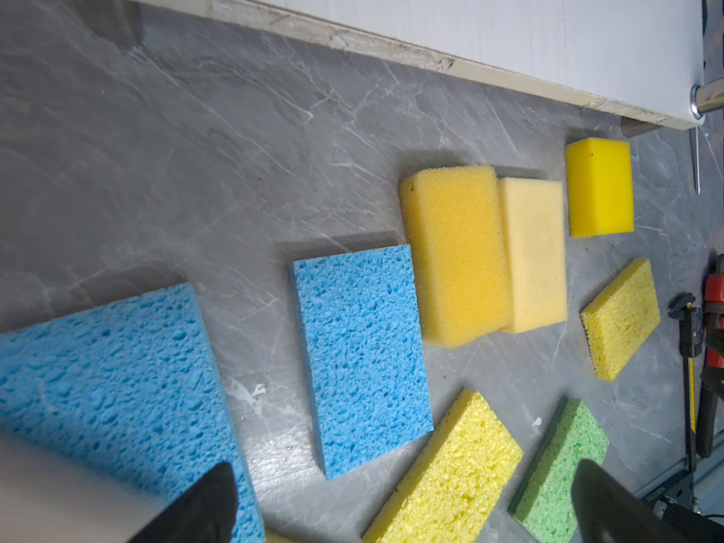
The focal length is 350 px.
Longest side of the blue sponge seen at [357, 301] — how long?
I'd guess 11.9cm.
